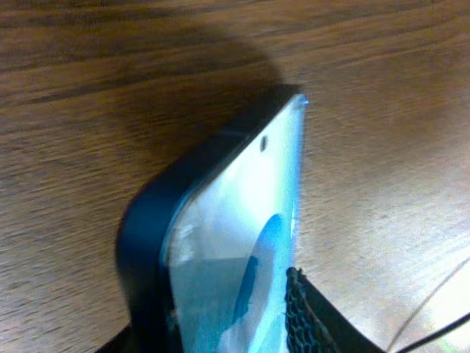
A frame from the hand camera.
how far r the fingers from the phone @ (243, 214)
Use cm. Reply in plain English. I estimate 3 centimeters.
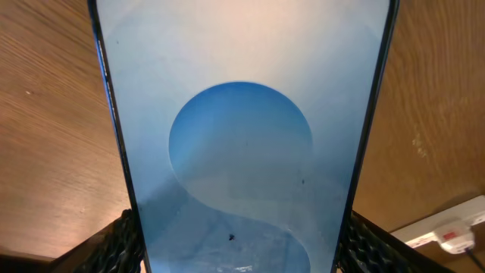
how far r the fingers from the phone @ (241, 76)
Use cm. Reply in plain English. I estimate 6 centimeters.
